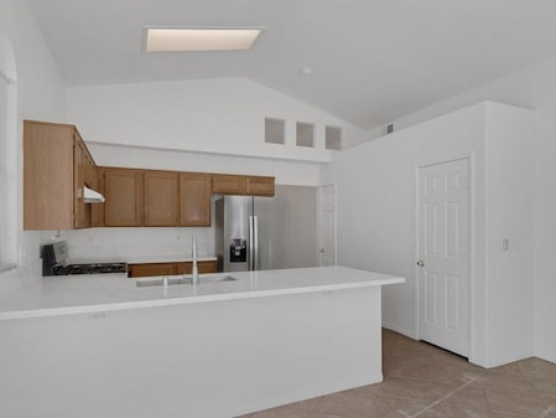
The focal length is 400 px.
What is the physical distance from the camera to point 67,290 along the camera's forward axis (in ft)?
8.89

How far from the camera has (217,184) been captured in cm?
588

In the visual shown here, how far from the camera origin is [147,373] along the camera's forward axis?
2619 mm

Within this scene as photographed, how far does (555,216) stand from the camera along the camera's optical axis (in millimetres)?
3567

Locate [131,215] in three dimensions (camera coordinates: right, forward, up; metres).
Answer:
(-1.89, 5.45, -0.08)

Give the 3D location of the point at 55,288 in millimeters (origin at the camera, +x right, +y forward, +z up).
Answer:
(-1470, 2816, -530)

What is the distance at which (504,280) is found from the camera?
3.61 m

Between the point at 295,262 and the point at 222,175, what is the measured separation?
84.9 inches

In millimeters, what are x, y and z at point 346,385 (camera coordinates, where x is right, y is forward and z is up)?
(551, 3150, -1410)

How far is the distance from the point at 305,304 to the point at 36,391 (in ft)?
5.68

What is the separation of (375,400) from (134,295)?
189 cm

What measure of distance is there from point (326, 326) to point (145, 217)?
331 centimetres

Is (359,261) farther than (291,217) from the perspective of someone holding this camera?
No

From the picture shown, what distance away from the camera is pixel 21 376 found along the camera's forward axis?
237 centimetres

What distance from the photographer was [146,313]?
8.65 ft

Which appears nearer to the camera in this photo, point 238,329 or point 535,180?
point 238,329

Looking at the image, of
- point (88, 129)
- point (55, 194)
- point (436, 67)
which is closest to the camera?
point (55, 194)

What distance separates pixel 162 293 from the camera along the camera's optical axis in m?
2.59

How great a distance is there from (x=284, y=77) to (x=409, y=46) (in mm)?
1857

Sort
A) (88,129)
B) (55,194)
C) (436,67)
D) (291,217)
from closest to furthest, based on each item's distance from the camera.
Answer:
(55,194) → (436,67) → (88,129) → (291,217)

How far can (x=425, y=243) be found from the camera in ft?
14.0

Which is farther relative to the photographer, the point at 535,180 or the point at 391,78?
the point at 391,78

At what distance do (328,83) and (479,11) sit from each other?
7.38 ft
